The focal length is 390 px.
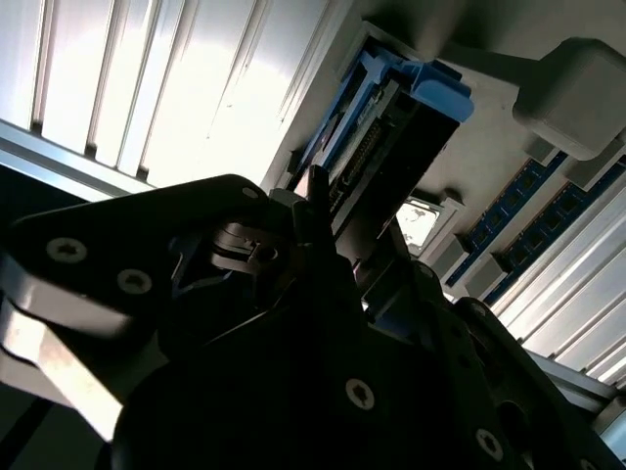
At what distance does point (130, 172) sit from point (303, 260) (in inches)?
9.60

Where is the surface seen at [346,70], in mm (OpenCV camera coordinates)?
(20, -94, 223)

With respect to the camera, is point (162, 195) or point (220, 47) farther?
point (220, 47)

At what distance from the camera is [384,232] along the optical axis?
13.9 centimetres

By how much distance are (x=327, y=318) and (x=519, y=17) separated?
241mm

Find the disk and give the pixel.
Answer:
(391, 128)

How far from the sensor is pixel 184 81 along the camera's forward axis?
0.258 m

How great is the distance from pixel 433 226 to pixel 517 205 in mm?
57

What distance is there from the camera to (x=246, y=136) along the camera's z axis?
275 millimetres

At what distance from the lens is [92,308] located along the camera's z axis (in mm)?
64

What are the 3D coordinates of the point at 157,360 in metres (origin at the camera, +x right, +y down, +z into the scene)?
(-0.028, 0.023, 0.069)

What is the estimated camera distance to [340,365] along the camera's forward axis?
6.8 cm

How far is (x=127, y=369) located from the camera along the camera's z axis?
0.217 ft

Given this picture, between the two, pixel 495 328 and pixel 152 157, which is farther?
pixel 152 157

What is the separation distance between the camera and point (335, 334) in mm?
75

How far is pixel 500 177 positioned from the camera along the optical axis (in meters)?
0.275

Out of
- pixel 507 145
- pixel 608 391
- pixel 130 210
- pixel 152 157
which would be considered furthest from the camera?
pixel 608 391

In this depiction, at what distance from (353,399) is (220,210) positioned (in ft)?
0.193
